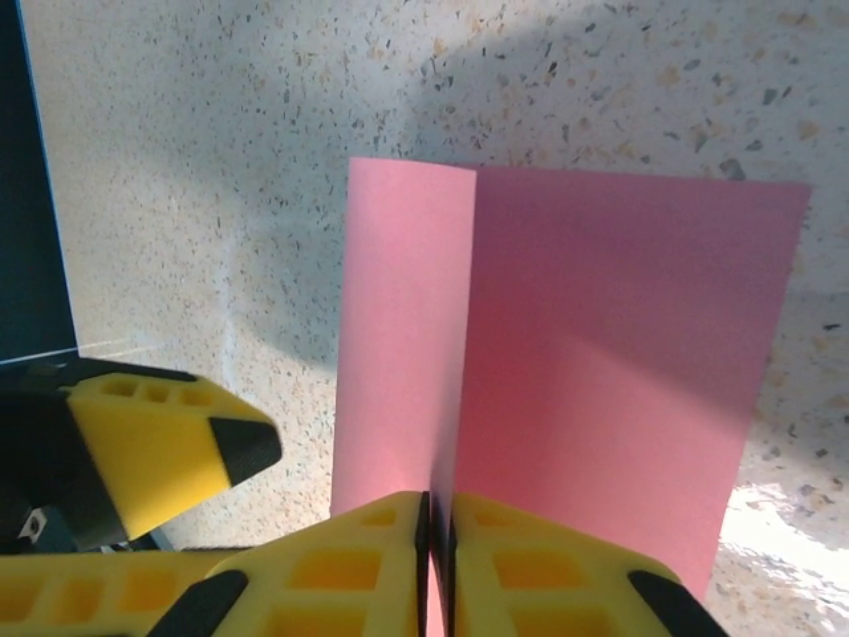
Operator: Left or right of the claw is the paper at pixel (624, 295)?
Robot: right
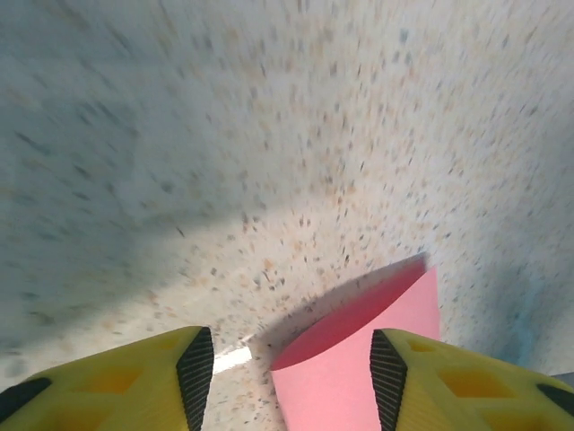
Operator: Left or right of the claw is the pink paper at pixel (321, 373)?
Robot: right
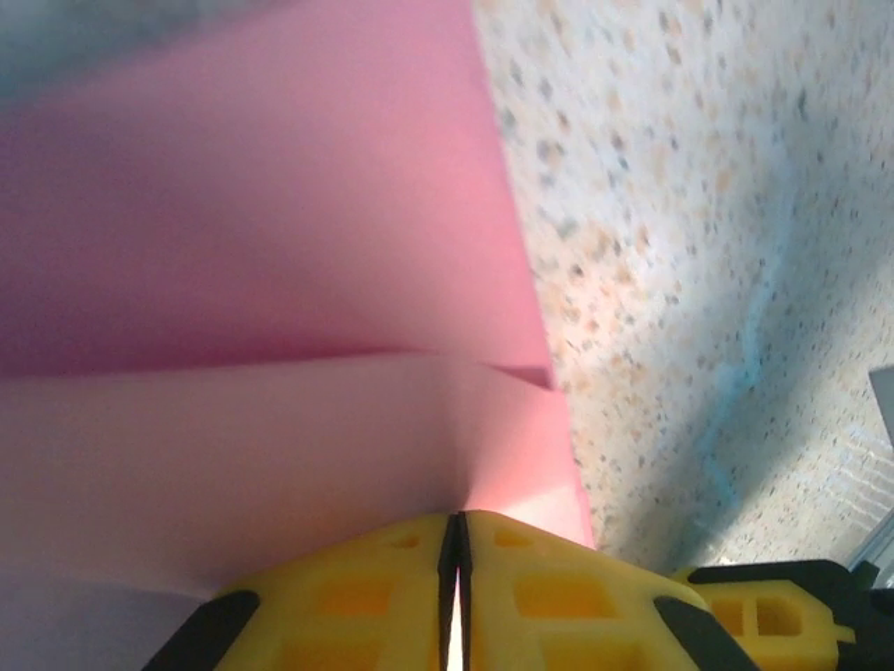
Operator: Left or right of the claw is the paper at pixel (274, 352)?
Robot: left
